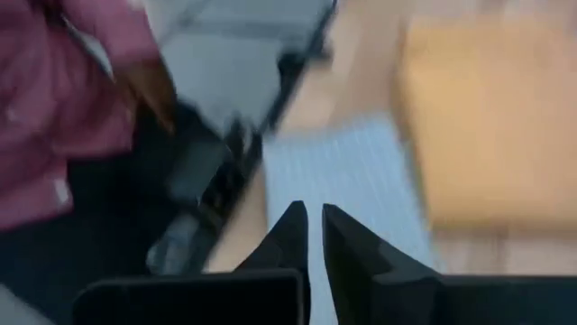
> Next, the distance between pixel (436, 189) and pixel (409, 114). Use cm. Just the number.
6.0
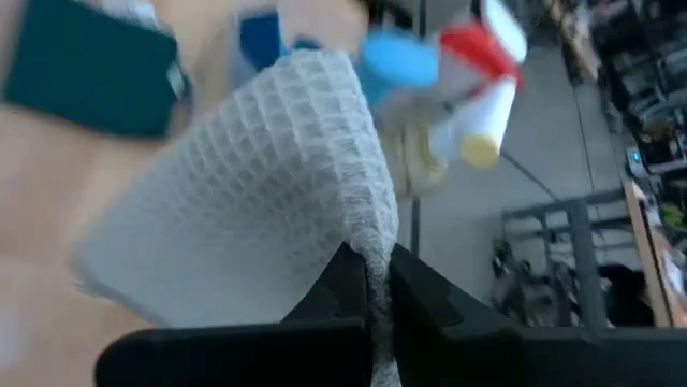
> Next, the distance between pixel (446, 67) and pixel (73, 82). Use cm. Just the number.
34.2
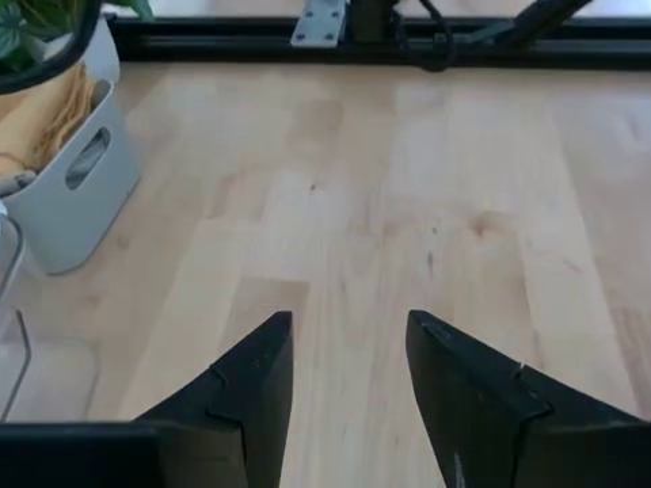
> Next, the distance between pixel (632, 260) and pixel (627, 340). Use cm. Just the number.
6.3
